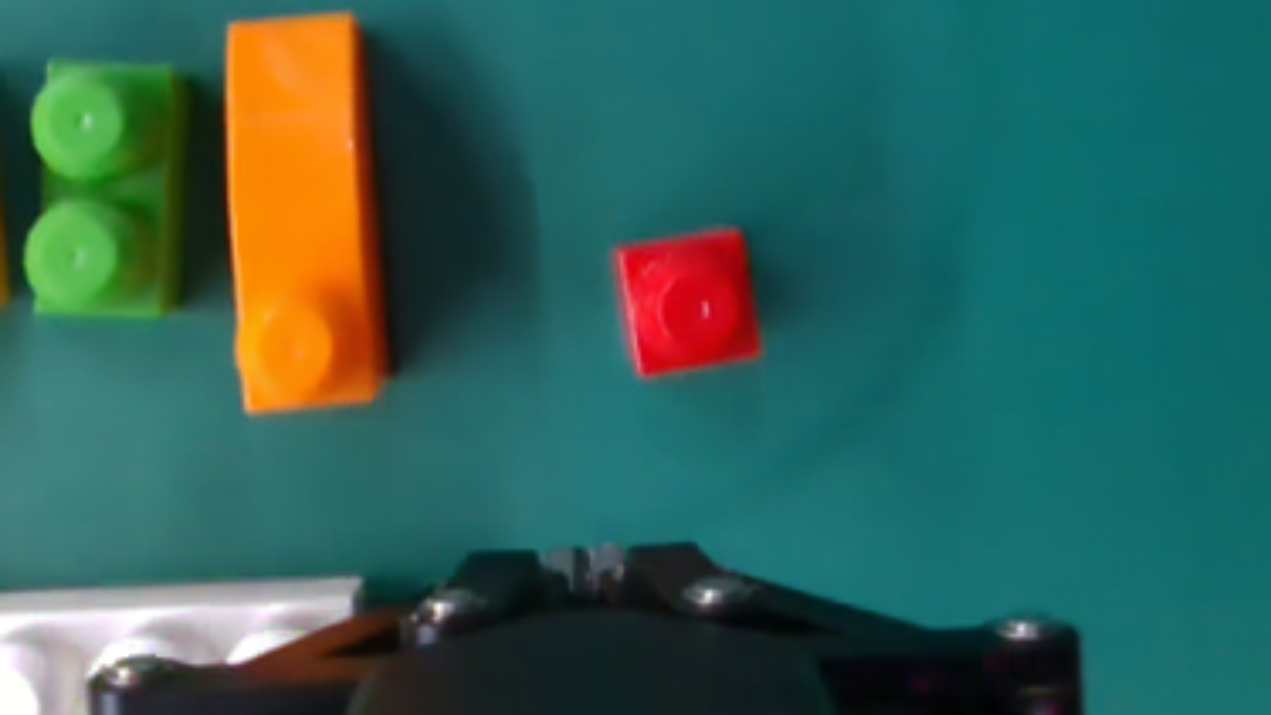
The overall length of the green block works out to 6.0 centimetres.
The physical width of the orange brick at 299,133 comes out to 3.4 centimetres.
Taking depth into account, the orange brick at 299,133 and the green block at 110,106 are 4.5 centimetres apart.
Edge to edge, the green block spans 3.2 centimetres.
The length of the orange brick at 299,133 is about 9.8 centimetres.
